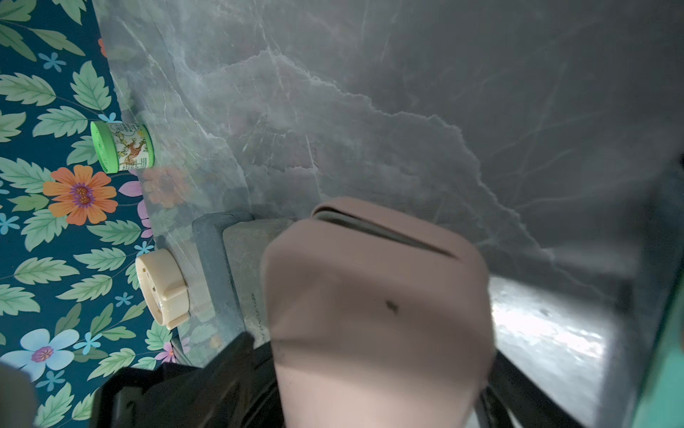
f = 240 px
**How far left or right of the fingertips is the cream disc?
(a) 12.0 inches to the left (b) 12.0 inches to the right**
(a) 12.0 inches to the left

